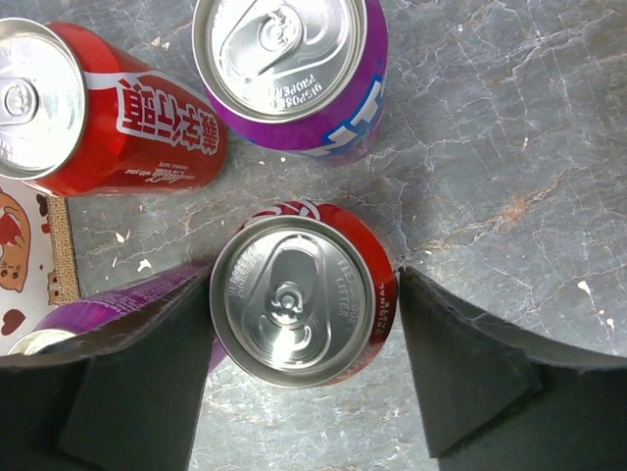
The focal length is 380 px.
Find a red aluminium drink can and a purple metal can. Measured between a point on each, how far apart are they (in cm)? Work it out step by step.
Red aluminium drink can: pixel (96, 123), depth ≈ 13.1 cm
Purple metal can: pixel (292, 71), depth ≈ 11.5 cm
Gap in the image plane ≈ 6.9 cm
Depth gap = 13.1 - 11.5 = 1.6 cm
Total distance = √(gap in the image plane² + depth gap²) = √(6.9² + 1.6²) = 7.1 cm
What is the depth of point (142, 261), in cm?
25.5
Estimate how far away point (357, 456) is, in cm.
24.3
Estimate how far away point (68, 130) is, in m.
0.129
